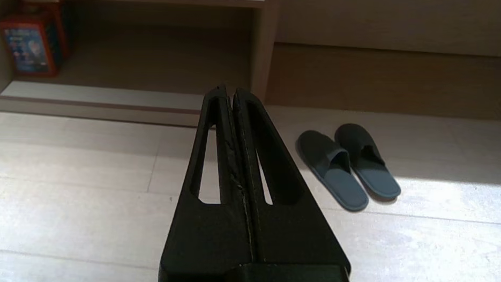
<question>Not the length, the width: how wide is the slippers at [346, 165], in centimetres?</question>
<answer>10.2 cm</answer>
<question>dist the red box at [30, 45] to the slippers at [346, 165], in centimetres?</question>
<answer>99.8 cm</answer>
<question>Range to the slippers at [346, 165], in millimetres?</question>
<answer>940 mm</answer>
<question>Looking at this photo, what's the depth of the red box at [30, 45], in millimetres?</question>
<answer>1066 mm</answer>
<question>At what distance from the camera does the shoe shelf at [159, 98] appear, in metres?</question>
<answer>1.071 m</answer>
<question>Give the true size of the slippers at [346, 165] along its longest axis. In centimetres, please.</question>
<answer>26.1 cm</answer>
